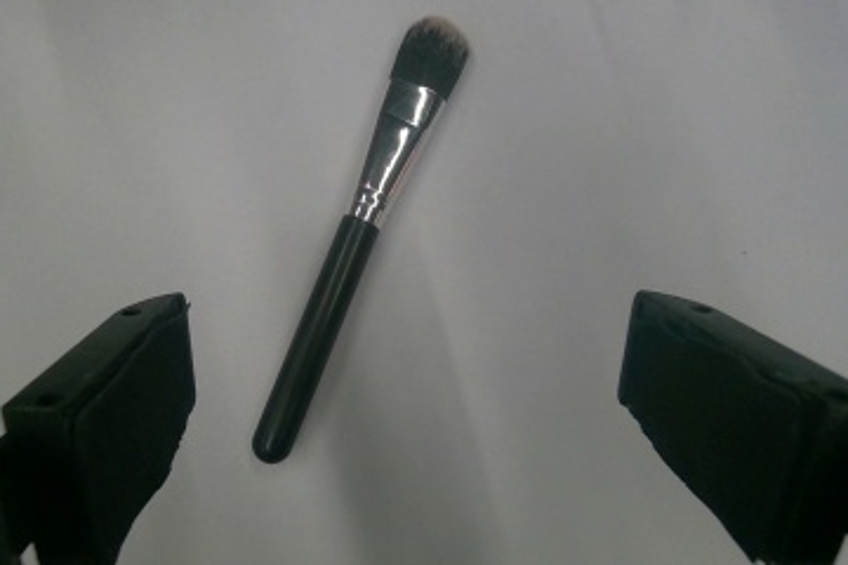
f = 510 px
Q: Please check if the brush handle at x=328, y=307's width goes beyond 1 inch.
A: No.
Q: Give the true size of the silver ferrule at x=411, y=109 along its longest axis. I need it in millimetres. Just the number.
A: 44
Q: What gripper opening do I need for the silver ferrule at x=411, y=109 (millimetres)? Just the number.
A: 15
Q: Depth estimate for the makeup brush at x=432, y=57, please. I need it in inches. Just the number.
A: 6.2
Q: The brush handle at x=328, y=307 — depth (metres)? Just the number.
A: 0.150
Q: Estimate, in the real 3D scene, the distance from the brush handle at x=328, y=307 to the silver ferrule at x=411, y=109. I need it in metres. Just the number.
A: 0.065
